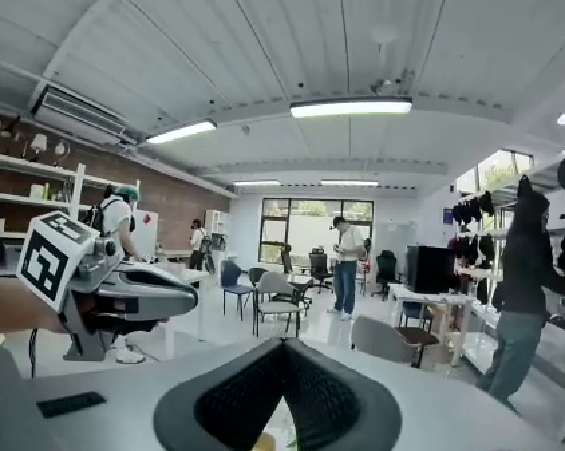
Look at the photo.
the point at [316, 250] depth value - 187.2 in
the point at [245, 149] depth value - 151.5 in
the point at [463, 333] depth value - 60.2 in
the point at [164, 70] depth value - 69.2 in
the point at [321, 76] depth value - 73.7 in
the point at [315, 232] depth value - 185.3 in
